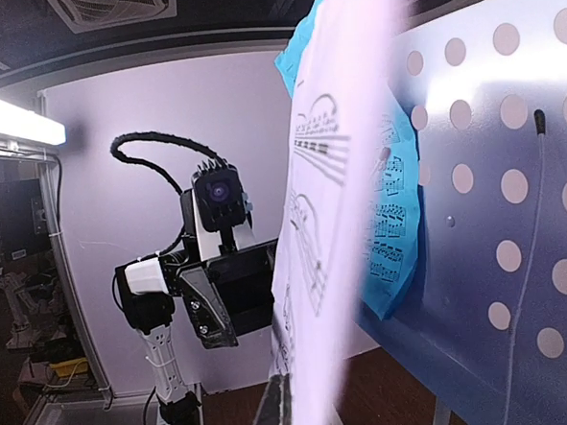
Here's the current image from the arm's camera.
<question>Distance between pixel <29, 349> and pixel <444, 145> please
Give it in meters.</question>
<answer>I get 1.591 m.</answer>
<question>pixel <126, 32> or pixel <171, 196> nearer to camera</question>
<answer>Pixel <171, 196>, it seems.</answer>
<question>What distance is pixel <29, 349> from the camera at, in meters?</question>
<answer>1.018 m.</answer>
